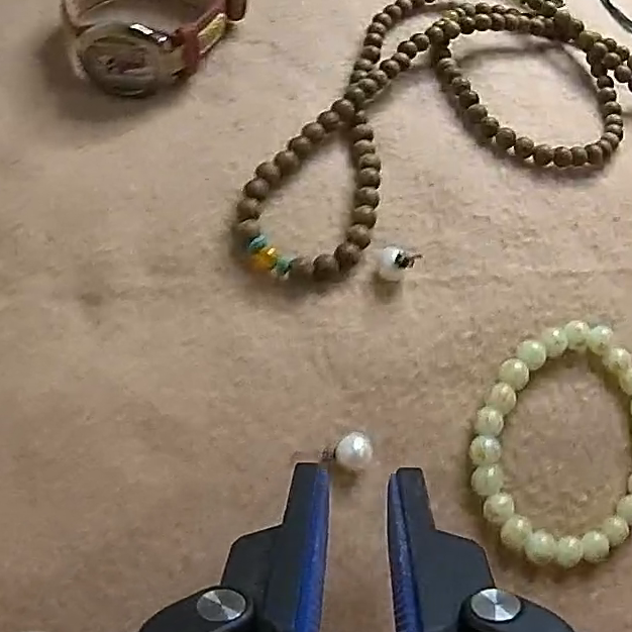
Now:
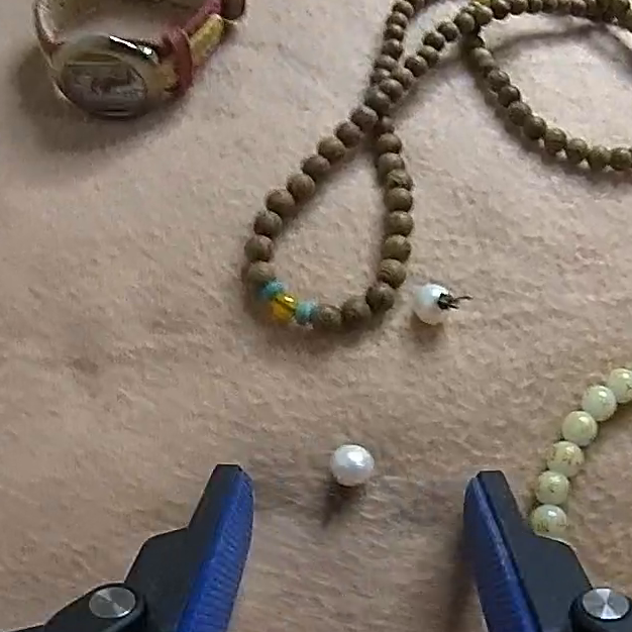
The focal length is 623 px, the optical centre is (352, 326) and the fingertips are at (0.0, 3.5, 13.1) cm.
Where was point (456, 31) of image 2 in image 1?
[427, 42]
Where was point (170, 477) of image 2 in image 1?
[159, 392]
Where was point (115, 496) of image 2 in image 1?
[110, 407]
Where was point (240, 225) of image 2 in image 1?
[232, 190]
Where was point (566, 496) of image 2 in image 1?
[501, 430]
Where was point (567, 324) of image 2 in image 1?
[507, 289]
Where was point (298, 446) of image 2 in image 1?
[272, 371]
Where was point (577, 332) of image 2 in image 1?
[515, 296]
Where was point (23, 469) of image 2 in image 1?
[28, 384]
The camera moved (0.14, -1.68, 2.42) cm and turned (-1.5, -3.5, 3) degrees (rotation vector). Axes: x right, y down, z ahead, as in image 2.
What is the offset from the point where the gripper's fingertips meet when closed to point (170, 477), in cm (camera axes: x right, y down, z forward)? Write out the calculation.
Match in image 1: (159, 392)
Lens distortion: small
With the camera's turn undone = (159, 392) rotated by (1.5, 3.5, -3) degrees = (204, 383)
Shift in y = 383 − 477 = -94 px
Pixels from centre = 383 − 326 = 57 px
Depth = (focal length × move down − pixels from centre × move ahead) ÷ shift = (623 × (-1.68) − 57 × 2.42) ÷ (-94) = (-1046.64 − 137.94) ÷ (-94) = -1184.58 ÷ (-94) = 12.6 cm
Right of the camera ≈ -3.9 cm
Down from the camera ≈ 3.2 cm
Offset = (right, down, depth) − fingertips = (-3.9, 3.2, 12.6) − (0.0, 3.5, 13.1) = (-3.9, -0.3, -0.5) cm
If I closed now, would that point be between the fingertips? maybe
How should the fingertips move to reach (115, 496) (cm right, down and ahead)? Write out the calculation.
Match in image 1: (110, 407)
Lens distortion: large, but it mostly cancels out here
With the camera's turn undone = (110, 407) rotated by (1.5, 3.5, -3) degrees = (158, 400)
Shift in y = 400 − 496 = -96 px
Pixels from centre = 400 − 326 = 74 px
Depth = (focal length × move down − pixels from centre × move ahead) ÷ shift = (623 × (-1.68) − 74 × 2.42) ÷ (-96) = (-1046.64 − 179.08) ÷ (-96) = -1225.72 ÷ (-96) = 12.8 cm
Right of the camera ≈ -5.3 cm
Down from the camera ≈ 3.8 cm
Offset = (right, down, depth) − fingertips = (-5.3, 3.8, 12.8) − (0.0, 3.5, 13.1) = (-5.3, 0.3, -0.3) cm
If I closed now, would that point be between the fingertips? no
